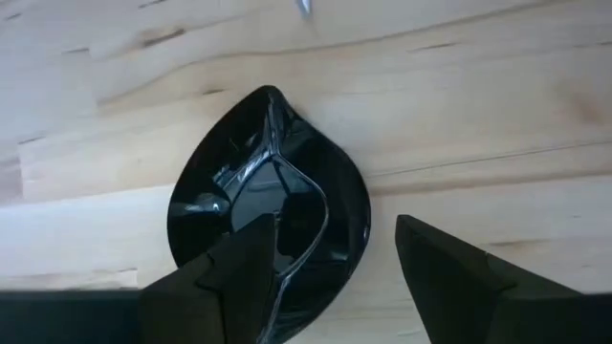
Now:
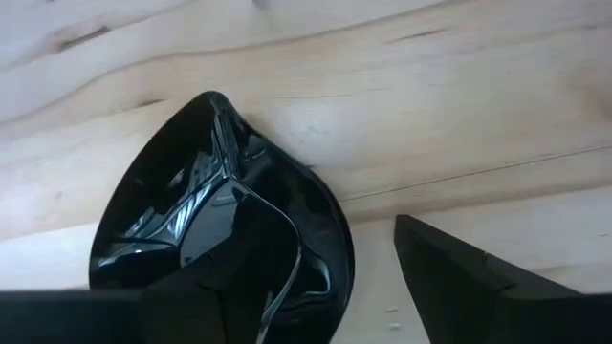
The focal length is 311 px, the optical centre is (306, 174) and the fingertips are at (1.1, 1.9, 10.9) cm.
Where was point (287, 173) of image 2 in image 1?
[321, 153]
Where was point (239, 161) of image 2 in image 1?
[283, 140]
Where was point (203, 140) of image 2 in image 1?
[257, 124]
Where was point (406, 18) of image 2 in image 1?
[428, 32]
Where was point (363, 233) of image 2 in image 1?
[380, 205]
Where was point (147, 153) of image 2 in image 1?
[214, 132]
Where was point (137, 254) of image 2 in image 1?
[201, 212]
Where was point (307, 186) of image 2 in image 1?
[337, 164]
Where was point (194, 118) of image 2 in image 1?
[253, 106]
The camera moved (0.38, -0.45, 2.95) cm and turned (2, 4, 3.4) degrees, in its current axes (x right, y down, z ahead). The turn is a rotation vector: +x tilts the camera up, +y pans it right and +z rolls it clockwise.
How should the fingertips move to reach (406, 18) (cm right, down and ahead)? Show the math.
Same point in image 1: (428, 32)
Lens distortion: small
Without the rotation = (428, 32) rotated by (-2, -4, -3.4) degrees = (394, 42)
Parallax in y = 42 − 18 = 24 px
Pixels from centre = 42 − 174 = -132 px
Depth = (focal length × move down − pixels from centre × move ahead) ÷ parallax = (311 × (-0.45) − (-132) × 2.95) ÷ 24 = (-139.95 − (-389.4)) ÷ 24 = 249.45 ÷ 24 = 10.4 cm
Right of the camera = (x − centre x) × depth ÷ focal length = (406 − 306) × 10.4 ÷ 311 = 3.3 cm
Down from the camera = (y − centre y) × depth ÷ focal length = (18 − 174) × 10.4 ÷ 311 = -5.2 cm
Offset = (right, down, depth) − fingertips = (3.3, -5.2, 10.4) − (1.1, 1.9, 10.9) = (2.2, -7.1, -0.5) cm
Is that point where the fingertips would close? no
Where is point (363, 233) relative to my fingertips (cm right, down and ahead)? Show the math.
Same point in image 1: (380, 205)
Lens distortion: small
Without the rotation = (380, 205) rotated by (-2, -4, -3.4) degrees = (360, 212)
Parallax in y = 212 − 233 = -21 px
Pixels from centre = 212 − 174 = 38 px
Depth = (focal length × move down − pixels from centre × move ahead) ÷ parallax = (311 × (-0.45) − 38 × 2.95) ÷ (-21) = (-139.95 − 112.1) ÷ (-21) = -252.05 ÷ (-21) = 12.0 cm
Right of the camera = (x − centre x) × depth ÷ focal length = (363 − 306) × 12.0 ÷ 311 = 2.2 cm
Down from the camera = (y − centre y) × depth ÷ focal length = (233 − 174) × 12.0 ÷ 311 = 2.3 cm
Offset = (right, down, depth) − fingertips = (2.2, 2.3, 12.0) − (1.1, 1.9, 10.9) = (1.1, 0.4, 1.1) cm
Is that point where the fingertips would close? maybe
